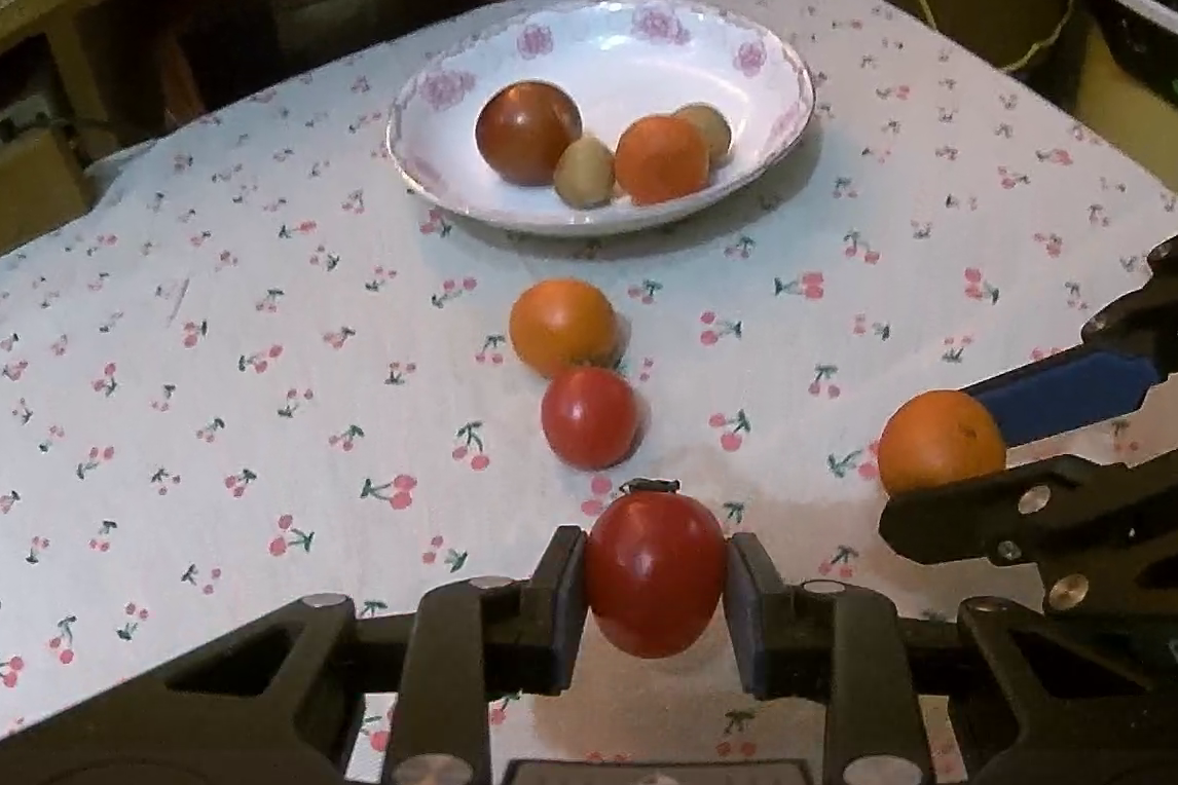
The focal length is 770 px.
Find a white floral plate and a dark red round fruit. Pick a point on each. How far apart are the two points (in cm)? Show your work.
White floral plate: at (629, 58), depth ~ 36.5 cm
Dark red round fruit: at (652, 545), depth ~ 14.0 cm
Difference across the image ~ 19.0 cm
Depth difference = 36.5 - 14.0 = 22.5 cm
Total distance = sqrt(difference across the image**2 + depth difference**2) = sqrt(19.0**2 + 22.5**2) = 29.4 cm
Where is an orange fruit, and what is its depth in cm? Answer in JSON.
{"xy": [937, 438], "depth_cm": 16.0}
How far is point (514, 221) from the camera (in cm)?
26.0
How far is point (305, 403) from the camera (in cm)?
24.9
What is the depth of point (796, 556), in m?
0.206
